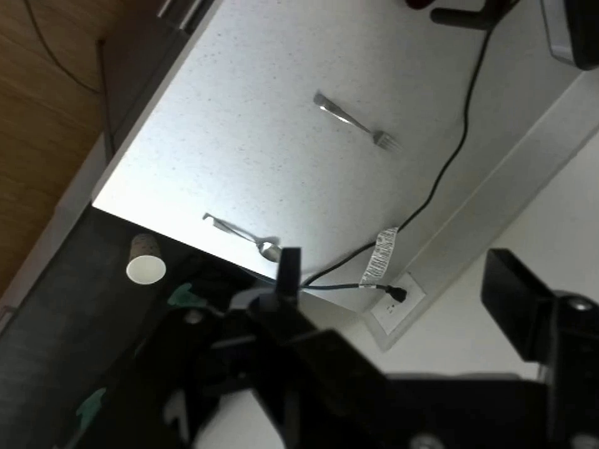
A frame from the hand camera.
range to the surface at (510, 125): 0.88 m
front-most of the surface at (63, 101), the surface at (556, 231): the surface at (556, 231)
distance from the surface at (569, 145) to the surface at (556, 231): 0.17 m
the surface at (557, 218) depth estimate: 0.82 m
